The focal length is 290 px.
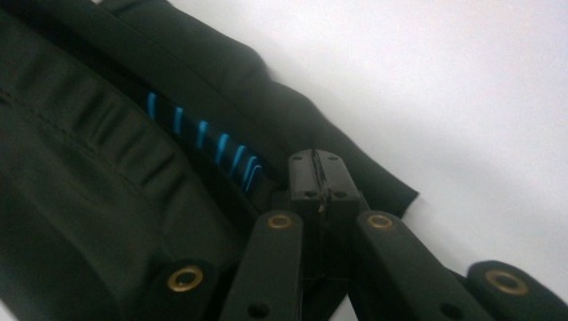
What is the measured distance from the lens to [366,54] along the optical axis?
15.6 cm

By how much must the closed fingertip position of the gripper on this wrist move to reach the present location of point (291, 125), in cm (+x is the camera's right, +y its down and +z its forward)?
(-0.5, -2.3, 2.4)

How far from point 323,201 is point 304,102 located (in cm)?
7.4

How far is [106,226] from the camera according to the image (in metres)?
0.143

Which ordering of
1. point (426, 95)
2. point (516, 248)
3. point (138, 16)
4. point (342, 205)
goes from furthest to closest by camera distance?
point (138, 16) > point (426, 95) > point (516, 248) > point (342, 205)

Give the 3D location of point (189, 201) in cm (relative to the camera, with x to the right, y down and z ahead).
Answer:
(-4.5, 2.0, 13.8)

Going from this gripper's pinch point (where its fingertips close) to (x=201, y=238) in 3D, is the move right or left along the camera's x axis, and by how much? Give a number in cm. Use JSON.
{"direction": "left", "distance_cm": 4.4}

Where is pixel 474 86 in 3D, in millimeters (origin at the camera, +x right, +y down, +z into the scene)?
(93, -36, 140)

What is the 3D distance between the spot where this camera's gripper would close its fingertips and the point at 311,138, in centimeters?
2.3

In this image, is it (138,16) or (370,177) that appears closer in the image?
(370,177)

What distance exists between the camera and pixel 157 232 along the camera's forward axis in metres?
0.133

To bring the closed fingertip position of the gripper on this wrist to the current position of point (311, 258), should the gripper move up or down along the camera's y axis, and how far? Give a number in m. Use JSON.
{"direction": "down", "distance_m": 0.021}

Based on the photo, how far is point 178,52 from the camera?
0.543ft

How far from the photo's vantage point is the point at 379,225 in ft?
0.229

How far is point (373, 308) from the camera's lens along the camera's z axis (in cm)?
6.3

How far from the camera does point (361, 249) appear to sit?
2.72 inches

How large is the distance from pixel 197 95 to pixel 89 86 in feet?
0.235

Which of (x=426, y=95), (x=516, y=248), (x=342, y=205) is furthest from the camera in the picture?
(x=426, y=95)

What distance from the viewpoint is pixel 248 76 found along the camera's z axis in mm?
156

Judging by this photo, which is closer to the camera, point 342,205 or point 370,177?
point 342,205

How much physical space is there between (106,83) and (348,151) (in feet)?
0.485

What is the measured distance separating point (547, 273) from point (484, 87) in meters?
0.084

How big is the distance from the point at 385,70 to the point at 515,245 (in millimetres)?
96

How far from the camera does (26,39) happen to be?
178 mm

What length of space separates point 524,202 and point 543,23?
0.099 metres

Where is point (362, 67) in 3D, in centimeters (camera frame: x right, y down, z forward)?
(4.1, -4.9, 15.3)
